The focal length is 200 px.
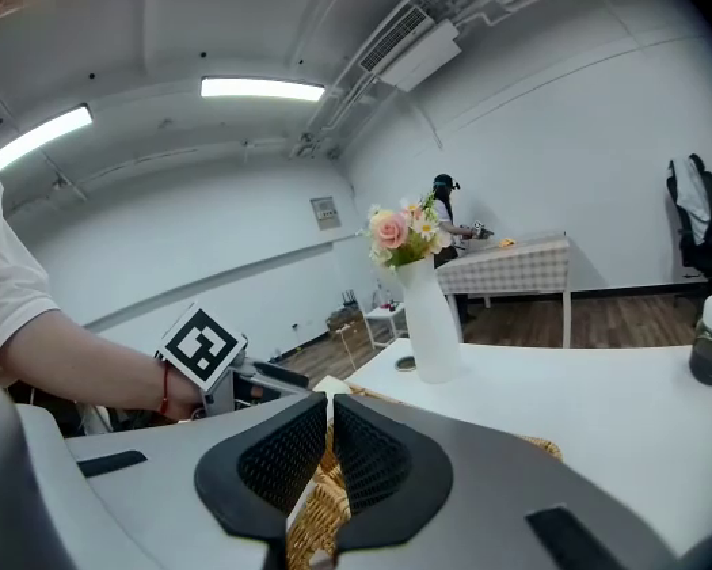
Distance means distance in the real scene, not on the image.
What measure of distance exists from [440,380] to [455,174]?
2.69 meters

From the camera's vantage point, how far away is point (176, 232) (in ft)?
6.45

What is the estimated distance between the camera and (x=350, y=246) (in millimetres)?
3602

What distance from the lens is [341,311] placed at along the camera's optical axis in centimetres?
331.7

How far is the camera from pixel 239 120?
77.38 inches

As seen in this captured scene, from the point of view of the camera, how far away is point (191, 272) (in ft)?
6.83

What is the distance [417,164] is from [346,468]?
318.5cm

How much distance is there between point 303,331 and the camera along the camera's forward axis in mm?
3024

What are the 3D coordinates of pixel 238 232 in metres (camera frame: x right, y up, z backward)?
(-1.586, 0.729, -2.457)

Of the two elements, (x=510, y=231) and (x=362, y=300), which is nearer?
(x=510, y=231)

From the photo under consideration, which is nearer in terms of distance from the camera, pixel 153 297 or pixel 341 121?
pixel 153 297

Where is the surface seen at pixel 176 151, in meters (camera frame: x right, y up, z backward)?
(-2.046, 1.630, -1.623)

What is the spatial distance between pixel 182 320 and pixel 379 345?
2.33 metres

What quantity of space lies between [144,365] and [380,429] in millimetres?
223

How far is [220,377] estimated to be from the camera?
0.15 metres

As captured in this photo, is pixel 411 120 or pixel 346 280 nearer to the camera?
pixel 411 120

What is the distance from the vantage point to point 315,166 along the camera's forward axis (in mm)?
3235
